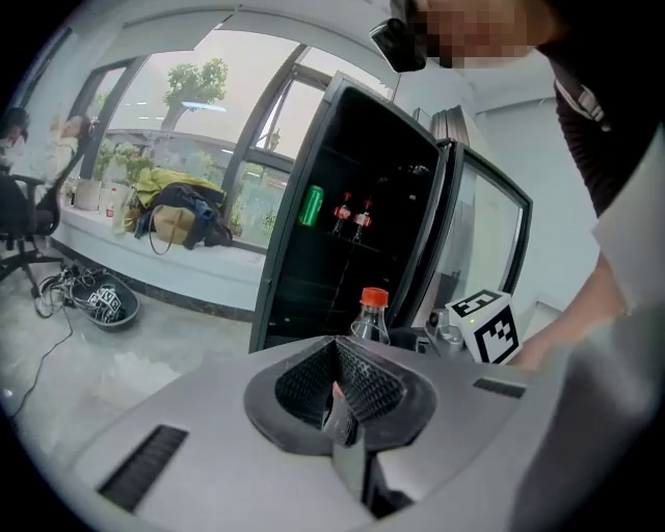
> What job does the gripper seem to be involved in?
It seems to be moving drinks into or out of a fridge.
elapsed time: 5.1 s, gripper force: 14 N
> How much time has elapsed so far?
The elapsed time is 5.1 s.
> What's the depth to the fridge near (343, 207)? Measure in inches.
The camera is 20.1 inches from the fridge near (343, 207).
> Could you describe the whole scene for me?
A gripper points toward a dark, open fridge with a glass door and a few drinks inside, in a bright room with large windows. A person in dark clothing leans in from the right, near a white block with black square markers on it. On the left, bags rest on the window ledge, people sit in the background, and a container of tangled cables is on the floor.
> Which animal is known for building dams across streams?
The beaver
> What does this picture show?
It shows a fisheye view over a gripper facing an open drinks fridge in a room with big windows, with a person leaning in on the right.
